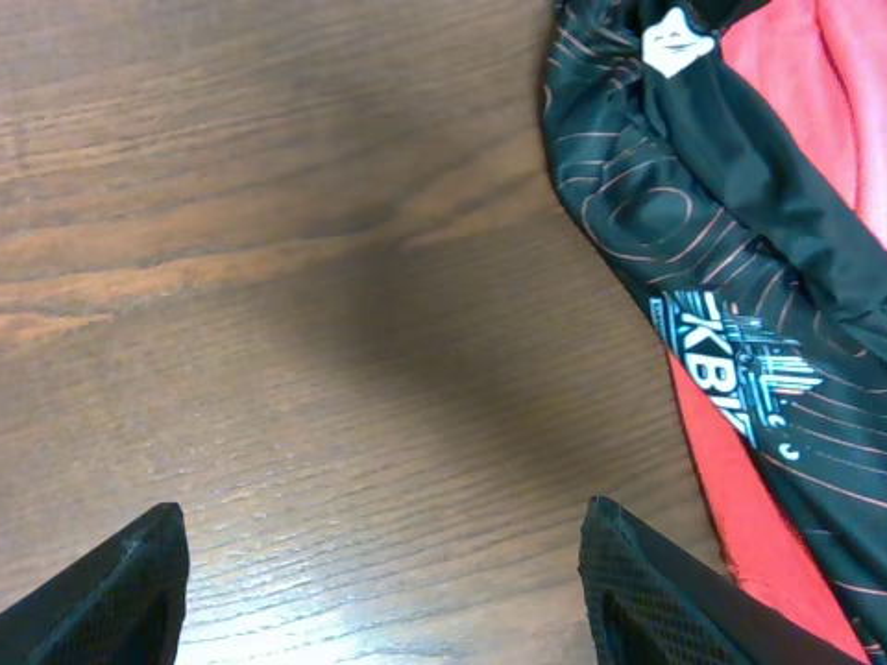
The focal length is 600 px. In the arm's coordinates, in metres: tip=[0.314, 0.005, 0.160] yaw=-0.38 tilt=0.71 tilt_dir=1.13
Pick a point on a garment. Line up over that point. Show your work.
Garment: at (760, 276)
Spot straight below the gripper: (360, 518)
Error right in the picture ≈ 0.171 m
Error up in the picture ≈ 0.102 m
Picture right, in the arm's axes = (cos(yaw), sin(yaw)) = (cos(-0.38), sin(-0.38)) = (0.929, -0.371)
Picture up, in the arm's axes = (-sin(yaw), cos(yaw)) = (0.371, 0.929)
Move = error right × picture right + error up × picture up = 0.171 × (0.929, -0.371) + 0.102 × (0.371, 0.929) = (0.197, 0.031) m
Target = tip + move = (0.314, 0.005) + (0.197, 0.031) = (0.511, 0.036) m
Distance to move = √(0.197² + 0.031²) = 0.199 m
Lined up to begin with (within 0.02 m)? 0.199 ≥ 0.02, so no
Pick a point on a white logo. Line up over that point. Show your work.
White logo: at (673, 45)
Spot straight below the gripper: (360, 518)
Error right in the picture ≈ 0.141 m
Error up in the picture ≈ 0.211 m
Picture right, in the arm's axes = (cos(yaw), sin(yaw)) = (cos(-0.38), sin(-0.38)) = (0.929, -0.371)
Picture up, in the arm's axes = (-sin(yaw), cos(yaw)) = (0.371, 0.929)
Move = error right × picture right + error up × picture up = 0.141 × (0.929, -0.371) + 0.211 × (0.371, 0.929) = (0.209, 0.144) m
Target = tip + move = (0.314, 0.005) + (0.209, 0.144) = (0.523, 0.149) m
Distance to move = √(0.209² + 0.144²) = 0.254 m
Lined up to begin with (within 0.02 m)? 0.254 ≥ 0.02, so no
